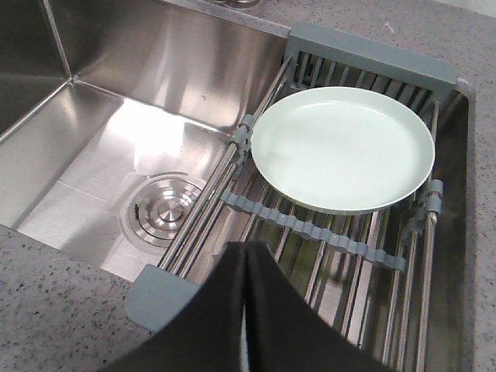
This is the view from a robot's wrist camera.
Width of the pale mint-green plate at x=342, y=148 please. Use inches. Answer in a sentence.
Side to side, the width of the pale mint-green plate at x=342, y=148 is about 6.9 in.
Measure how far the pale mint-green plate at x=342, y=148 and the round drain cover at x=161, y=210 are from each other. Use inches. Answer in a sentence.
The segment joining the pale mint-green plate at x=342, y=148 and the round drain cover at x=161, y=210 has a length of 10.2 in.
